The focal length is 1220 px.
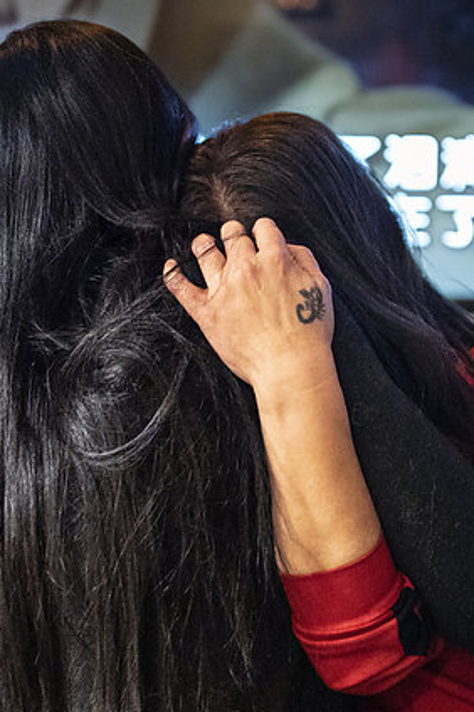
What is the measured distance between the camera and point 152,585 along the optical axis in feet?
2.71

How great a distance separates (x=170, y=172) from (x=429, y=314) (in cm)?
24

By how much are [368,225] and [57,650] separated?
40 cm

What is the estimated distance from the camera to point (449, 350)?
37.4 inches

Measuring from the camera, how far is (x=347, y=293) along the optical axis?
0.92 m

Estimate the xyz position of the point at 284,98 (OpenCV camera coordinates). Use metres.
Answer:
(0.09, -0.48, 2.29)

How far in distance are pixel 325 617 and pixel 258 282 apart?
238 mm

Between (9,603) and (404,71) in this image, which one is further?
(404,71)

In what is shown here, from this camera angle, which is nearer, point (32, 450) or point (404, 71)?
point (32, 450)

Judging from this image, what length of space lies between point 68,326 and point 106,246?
7cm

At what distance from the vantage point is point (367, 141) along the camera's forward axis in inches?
89.1

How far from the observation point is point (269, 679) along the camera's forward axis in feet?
2.87

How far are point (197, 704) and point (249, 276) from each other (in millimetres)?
300

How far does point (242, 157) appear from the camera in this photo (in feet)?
3.06

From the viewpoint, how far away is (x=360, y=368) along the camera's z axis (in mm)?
862

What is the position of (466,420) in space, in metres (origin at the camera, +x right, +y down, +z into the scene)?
(0.18, 0.05, 0.94)

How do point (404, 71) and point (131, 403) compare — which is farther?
point (404, 71)

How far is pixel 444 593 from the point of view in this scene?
0.86 m

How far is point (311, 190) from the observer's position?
3.03 feet

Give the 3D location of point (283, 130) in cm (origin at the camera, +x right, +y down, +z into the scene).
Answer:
(4, -17, 95)

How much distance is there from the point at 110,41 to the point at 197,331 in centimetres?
23
